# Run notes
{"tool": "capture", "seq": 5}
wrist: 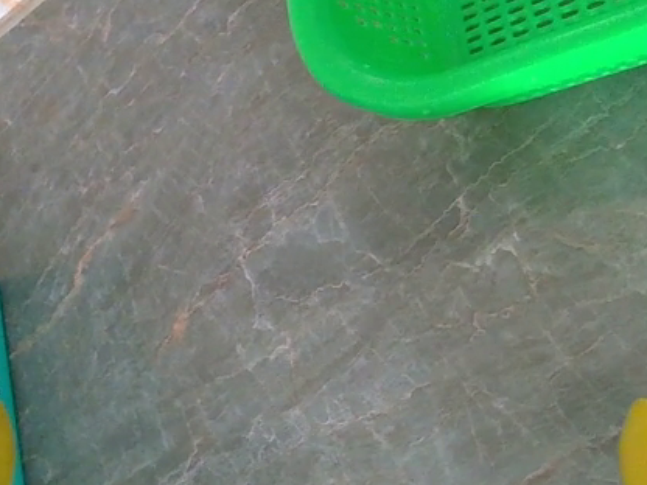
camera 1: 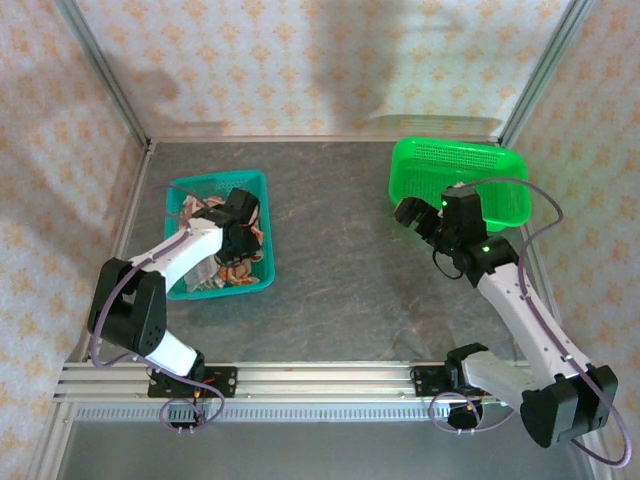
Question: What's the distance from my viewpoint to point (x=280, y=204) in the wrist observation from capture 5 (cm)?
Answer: 36.3 cm.

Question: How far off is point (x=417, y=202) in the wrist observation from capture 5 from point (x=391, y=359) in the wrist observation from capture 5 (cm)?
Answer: 8.1 cm.

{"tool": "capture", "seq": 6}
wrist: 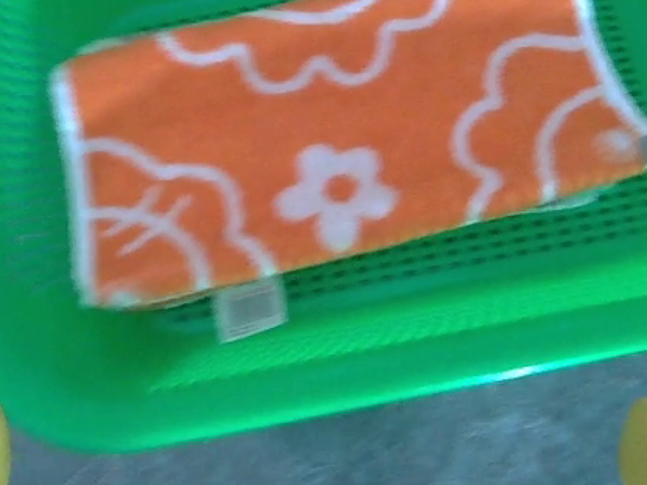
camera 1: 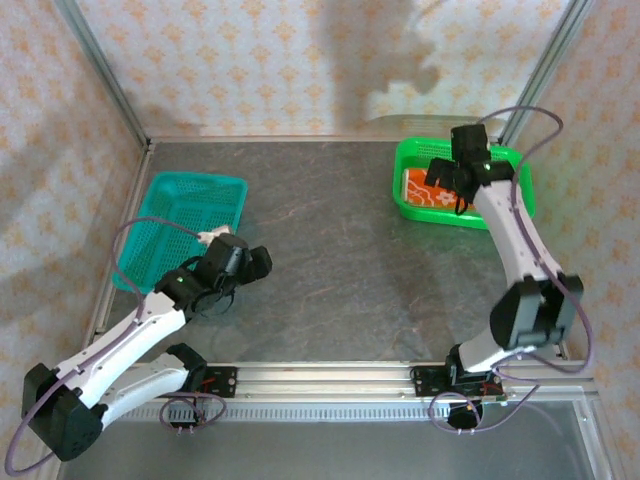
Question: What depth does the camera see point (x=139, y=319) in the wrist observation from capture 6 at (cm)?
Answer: 30.2 cm.

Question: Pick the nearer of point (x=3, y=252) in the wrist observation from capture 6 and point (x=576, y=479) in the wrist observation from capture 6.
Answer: Point (x=3, y=252) in the wrist observation from capture 6.

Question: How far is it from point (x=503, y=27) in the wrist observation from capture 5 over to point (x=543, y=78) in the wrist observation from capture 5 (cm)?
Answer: 11.9 cm.

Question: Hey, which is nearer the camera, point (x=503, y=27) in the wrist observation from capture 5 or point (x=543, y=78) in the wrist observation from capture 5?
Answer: Point (x=543, y=78) in the wrist observation from capture 5.

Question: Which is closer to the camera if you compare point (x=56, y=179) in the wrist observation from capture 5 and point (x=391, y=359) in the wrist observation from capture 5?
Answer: Point (x=391, y=359) in the wrist observation from capture 5.

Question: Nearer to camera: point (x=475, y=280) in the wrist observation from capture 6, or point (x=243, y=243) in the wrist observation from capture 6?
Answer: Point (x=243, y=243) in the wrist observation from capture 6.

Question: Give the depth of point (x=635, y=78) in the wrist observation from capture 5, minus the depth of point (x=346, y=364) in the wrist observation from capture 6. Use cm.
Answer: 5.0 cm.

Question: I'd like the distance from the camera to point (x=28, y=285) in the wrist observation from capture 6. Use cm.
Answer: 24.5 cm.

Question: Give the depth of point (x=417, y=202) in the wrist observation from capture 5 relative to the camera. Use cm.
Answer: 31.6 cm.

